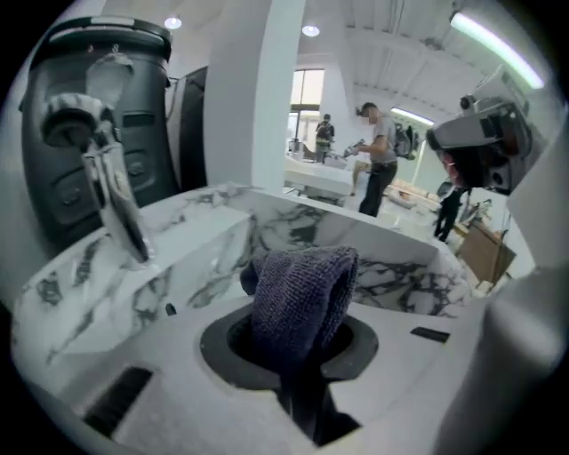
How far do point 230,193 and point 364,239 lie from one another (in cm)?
26.5

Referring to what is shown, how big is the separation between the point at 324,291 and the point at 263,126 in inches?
16.67

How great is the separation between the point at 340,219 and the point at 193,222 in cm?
23.9

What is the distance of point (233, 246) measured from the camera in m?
0.226

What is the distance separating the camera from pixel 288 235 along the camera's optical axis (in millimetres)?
252

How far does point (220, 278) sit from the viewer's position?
0.708ft

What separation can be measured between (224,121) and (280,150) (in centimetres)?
21.4

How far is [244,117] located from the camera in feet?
0.980

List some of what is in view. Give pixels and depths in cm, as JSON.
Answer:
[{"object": "dark cloth", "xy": [302, 289], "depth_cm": 6.5}]

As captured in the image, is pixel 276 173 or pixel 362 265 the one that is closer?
pixel 362 265

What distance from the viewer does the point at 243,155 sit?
0.353 meters

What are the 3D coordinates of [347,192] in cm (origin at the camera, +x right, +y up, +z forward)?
(25.1, 13.6, 49.9)

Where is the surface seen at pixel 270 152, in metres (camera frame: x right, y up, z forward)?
(-0.043, 0.242, 0.405)

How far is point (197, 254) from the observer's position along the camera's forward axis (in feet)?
0.527

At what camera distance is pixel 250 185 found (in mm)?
389

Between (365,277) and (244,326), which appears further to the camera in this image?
(365,277)

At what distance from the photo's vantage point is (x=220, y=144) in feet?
1.233

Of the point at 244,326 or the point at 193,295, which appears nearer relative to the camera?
the point at 244,326
